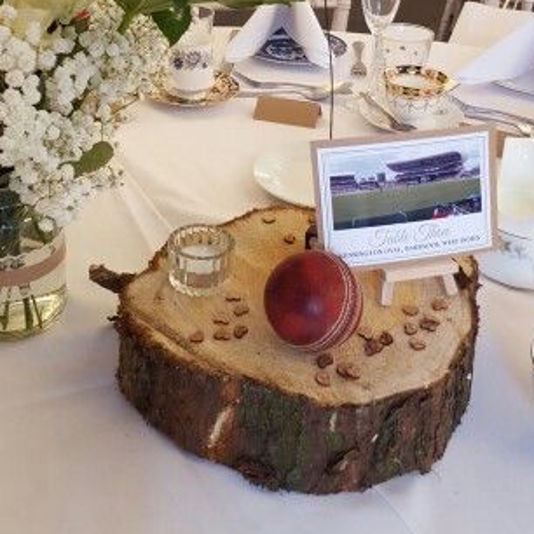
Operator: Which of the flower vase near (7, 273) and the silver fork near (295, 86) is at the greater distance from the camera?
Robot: For the flower vase near (7, 273) versus the silver fork near (295, 86), the deeper object is the silver fork.
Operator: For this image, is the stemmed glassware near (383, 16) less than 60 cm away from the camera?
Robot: no
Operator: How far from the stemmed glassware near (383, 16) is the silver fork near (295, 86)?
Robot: Between the silver fork near (295, 86) and the stemmed glassware near (383, 16), the distance is 13.4 cm.
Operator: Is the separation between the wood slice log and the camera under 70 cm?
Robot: no
